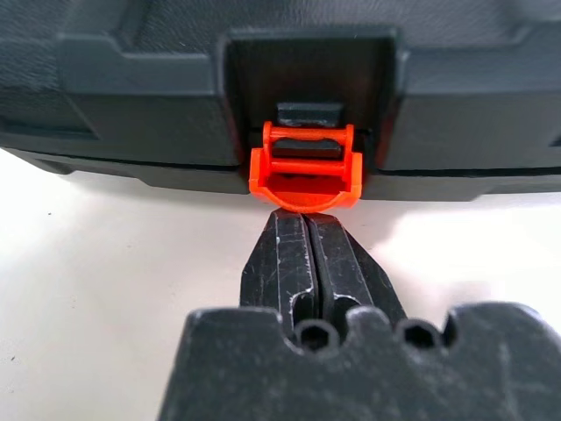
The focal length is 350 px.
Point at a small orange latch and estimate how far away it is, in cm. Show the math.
Pixel: (303, 173)
Opposite edges: (249, 165), (362, 170)
Apparent size = sqrt((362 - 249)^2 + (170 - 165)^2) = 113 px
Actual size: about 2.6 cm
Depth = focal length * actual size / apparent size = 350 * 2.6 / 113 = 8.1 cm
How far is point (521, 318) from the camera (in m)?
0.049
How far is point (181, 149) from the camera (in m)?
0.089
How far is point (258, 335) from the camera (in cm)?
4.9
